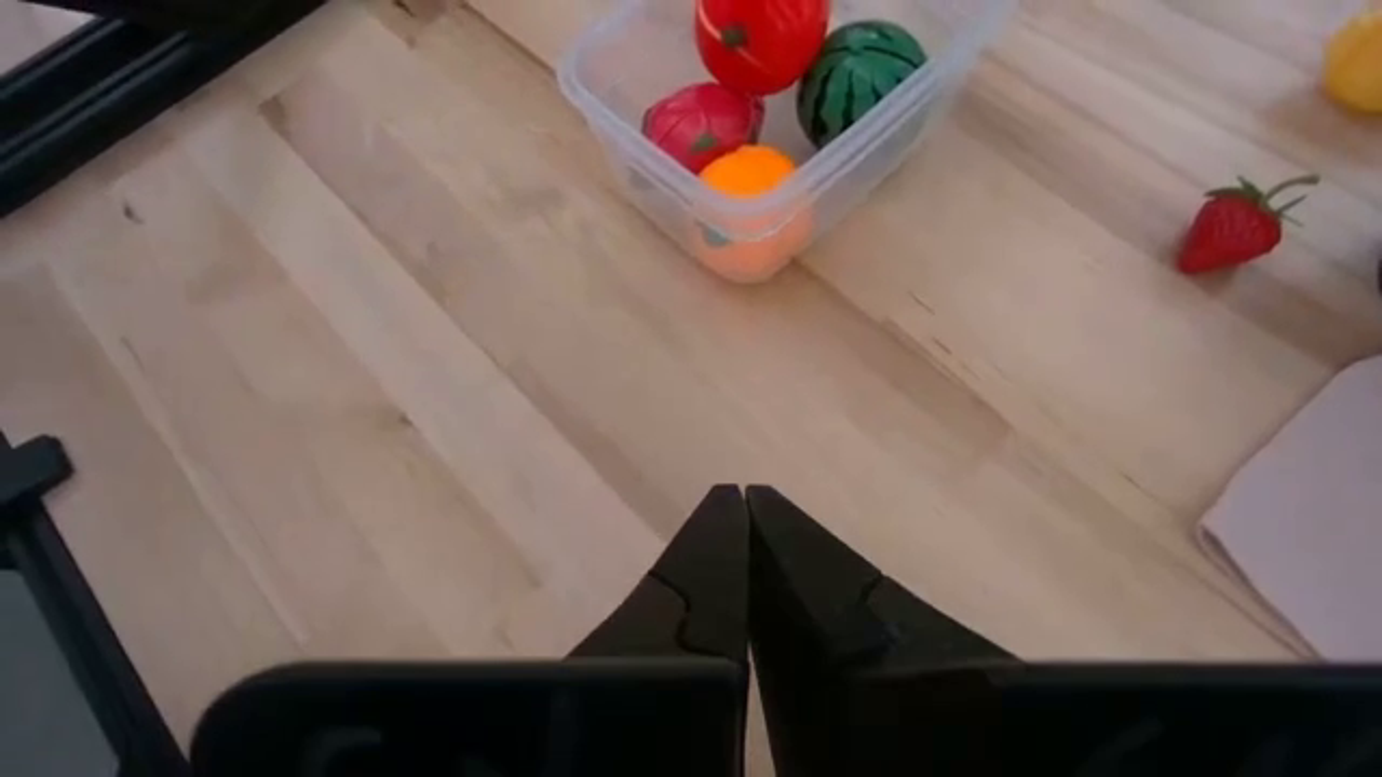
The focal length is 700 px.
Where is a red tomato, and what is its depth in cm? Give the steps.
Location: (761, 35)
Opposite edges: (698, 47), (819, 47)
Span in pixels = 819 - 698 = 121 px
True span ≈ 5.2 cm
Distance = focal length · true span / span in pixels = 700 · 5.2 / 121 = 30.1 cm
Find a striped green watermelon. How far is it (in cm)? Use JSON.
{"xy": [871, 55], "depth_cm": 30.0}
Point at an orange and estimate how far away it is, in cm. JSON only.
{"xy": [750, 171], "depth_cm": 29.5}
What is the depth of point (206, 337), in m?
0.35
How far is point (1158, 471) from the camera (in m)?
0.28
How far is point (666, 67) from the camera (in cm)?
32.6
